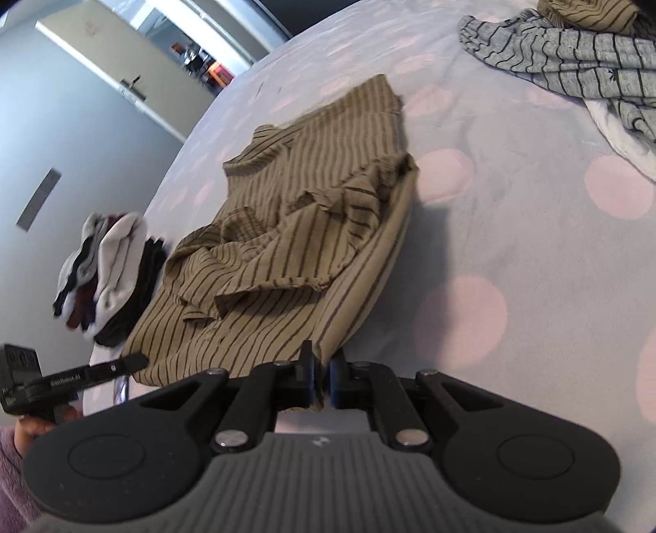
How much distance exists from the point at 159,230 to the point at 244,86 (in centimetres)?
80.2

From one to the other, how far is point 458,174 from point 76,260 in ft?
1.989

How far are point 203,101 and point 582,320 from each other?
285.4 centimetres

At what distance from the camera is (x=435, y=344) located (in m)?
0.205

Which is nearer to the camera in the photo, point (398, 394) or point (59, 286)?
point (398, 394)

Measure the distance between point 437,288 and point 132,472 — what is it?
0.224 m

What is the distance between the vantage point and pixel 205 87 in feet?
7.498

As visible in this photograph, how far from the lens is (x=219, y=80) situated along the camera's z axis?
3.170 m

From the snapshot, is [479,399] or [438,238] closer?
[479,399]

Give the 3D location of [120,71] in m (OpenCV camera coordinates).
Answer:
(-1.463, -1.478, 1.470)

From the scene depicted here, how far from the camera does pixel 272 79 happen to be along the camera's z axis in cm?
87.2

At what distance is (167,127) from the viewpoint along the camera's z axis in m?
1.844

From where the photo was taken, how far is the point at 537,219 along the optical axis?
0.637ft

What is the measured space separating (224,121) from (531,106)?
97.3 cm

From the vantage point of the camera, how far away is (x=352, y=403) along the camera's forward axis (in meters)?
0.090

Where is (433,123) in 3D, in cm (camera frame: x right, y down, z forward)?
(12.9, -18.0, 31.2)

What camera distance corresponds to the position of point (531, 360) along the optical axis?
0.159 m

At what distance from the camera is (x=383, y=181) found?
19.1cm

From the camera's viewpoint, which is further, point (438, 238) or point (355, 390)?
point (438, 238)

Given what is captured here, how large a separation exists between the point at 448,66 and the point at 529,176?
0.265 meters

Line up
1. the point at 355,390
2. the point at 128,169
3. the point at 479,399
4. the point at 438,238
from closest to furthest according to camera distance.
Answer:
1. the point at 479,399
2. the point at 355,390
3. the point at 438,238
4. the point at 128,169

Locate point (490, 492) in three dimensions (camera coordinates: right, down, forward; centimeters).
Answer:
(2.8, 3.7, 3.7)

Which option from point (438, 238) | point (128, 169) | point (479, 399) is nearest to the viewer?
point (479, 399)
